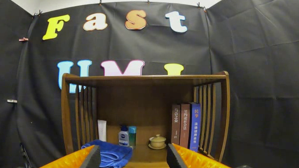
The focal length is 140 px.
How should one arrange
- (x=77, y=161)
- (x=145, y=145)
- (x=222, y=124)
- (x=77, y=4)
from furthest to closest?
1. (x=77, y=4)
2. (x=145, y=145)
3. (x=222, y=124)
4. (x=77, y=161)

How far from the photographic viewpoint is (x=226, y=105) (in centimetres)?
42.3

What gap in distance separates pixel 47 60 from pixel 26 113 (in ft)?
2.089

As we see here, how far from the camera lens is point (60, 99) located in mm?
1053

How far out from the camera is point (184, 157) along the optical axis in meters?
0.111

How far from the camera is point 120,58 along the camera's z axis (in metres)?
1.156

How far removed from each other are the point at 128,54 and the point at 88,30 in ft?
1.640

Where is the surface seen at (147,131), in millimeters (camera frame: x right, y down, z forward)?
(-8, 297, 747)

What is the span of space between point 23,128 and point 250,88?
1.958m

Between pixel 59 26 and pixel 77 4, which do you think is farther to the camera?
pixel 77 4

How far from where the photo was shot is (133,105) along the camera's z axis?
76.9 cm

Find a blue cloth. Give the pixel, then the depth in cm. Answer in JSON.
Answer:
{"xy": [110, 154], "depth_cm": 46.5}

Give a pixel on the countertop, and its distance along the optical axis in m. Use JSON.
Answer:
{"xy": [153, 163], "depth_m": 0.489}

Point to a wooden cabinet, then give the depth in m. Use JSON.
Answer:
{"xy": [78, 108], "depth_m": 0.515}

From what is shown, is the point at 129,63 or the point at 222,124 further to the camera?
the point at 129,63

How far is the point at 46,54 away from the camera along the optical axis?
3.572 ft

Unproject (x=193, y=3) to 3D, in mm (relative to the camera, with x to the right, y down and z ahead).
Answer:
(560, -1107, 1404)

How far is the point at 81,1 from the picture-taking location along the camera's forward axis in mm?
1303

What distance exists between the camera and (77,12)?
122.5cm

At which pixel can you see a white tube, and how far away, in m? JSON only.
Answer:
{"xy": [102, 130], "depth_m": 0.673}

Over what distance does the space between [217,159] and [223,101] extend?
24.2cm
